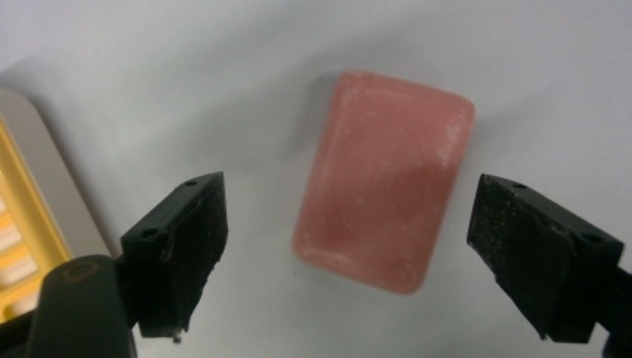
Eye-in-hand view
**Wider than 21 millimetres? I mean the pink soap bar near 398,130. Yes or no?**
yes

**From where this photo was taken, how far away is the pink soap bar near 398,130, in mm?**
About 117 millimetres.

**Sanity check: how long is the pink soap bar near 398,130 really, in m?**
around 0.076 metres

